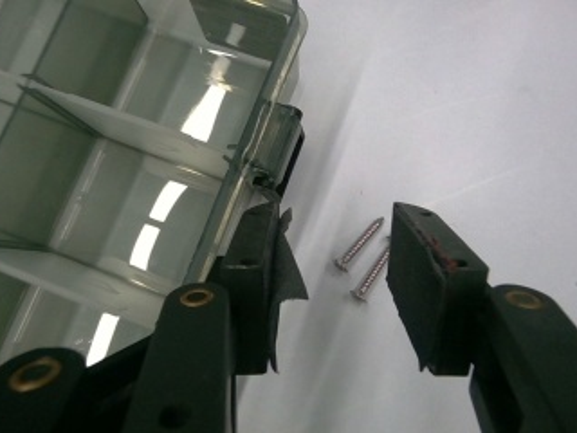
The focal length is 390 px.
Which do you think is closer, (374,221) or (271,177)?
(271,177)

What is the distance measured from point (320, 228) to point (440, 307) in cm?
7.5

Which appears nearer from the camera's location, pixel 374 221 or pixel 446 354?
pixel 446 354

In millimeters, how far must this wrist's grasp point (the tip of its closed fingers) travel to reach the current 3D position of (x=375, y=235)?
34

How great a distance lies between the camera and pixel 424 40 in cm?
15.2

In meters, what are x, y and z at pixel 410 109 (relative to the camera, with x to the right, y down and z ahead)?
(0.046, -0.041, 0.148)

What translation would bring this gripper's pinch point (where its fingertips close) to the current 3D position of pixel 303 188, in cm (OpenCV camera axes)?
(-0.7, -1.8, 3.2)

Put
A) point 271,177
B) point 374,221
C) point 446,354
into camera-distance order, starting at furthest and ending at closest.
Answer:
point 374,221 > point 271,177 > point 446,354

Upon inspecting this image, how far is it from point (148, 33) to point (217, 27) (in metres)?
0.034

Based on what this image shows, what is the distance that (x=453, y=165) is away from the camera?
0.144 metres

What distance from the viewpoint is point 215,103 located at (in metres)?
0.150

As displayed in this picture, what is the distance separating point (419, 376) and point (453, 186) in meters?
0.069

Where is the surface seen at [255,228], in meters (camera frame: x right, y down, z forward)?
(-0.007, 0.003, 0.088)

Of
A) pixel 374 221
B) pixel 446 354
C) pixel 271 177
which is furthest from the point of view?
pixel 374 221

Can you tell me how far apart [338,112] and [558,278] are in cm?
9.9

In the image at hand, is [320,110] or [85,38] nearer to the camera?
[85,38]

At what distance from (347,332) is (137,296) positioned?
0.234 ft

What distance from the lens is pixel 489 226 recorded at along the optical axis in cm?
14.0

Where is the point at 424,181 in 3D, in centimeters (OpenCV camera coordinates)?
(5.0, -1.3, 14.4)

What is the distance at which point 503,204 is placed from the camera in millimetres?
141

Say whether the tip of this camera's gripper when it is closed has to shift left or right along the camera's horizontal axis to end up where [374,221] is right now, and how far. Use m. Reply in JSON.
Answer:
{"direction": "right", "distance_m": 0.019}

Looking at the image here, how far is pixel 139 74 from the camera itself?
15.4cm

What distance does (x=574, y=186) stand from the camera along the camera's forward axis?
14.1 centimetres

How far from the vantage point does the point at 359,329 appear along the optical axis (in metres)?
0.137

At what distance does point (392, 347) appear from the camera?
0.443 ft

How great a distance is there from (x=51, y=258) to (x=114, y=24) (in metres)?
0.082

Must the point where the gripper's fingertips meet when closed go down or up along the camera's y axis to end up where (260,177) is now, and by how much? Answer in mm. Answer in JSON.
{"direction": "up", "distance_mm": 19}
